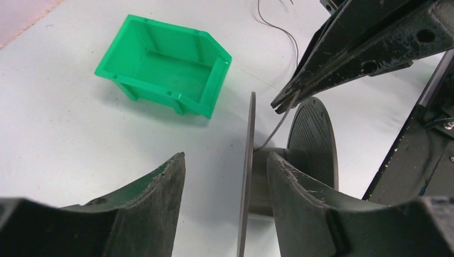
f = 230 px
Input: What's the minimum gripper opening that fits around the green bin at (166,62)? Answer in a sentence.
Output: The real width of the green bin at (166,62) is roughly 13 cm.
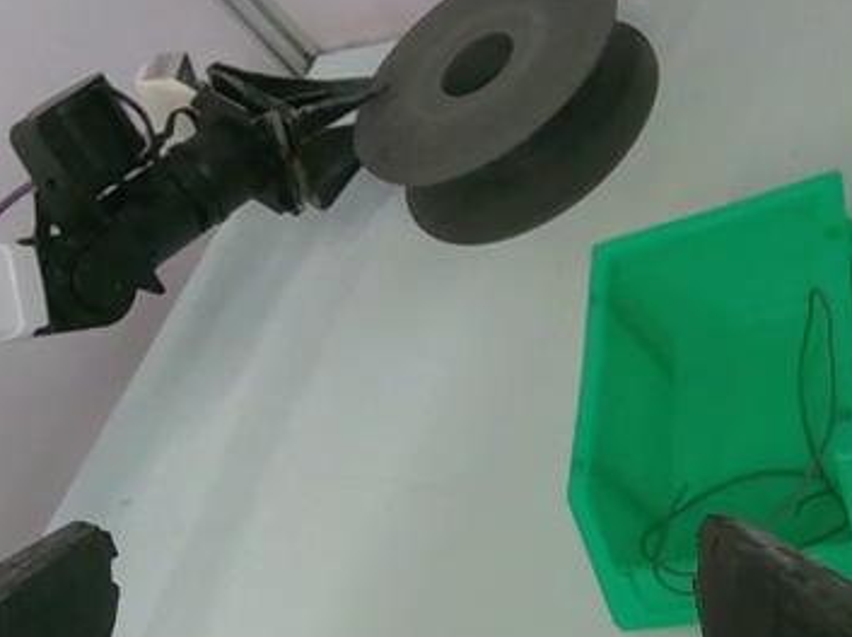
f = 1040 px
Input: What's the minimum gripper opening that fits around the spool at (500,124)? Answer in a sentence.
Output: The real width of the spool at (500,124) is roughly 17 cm.
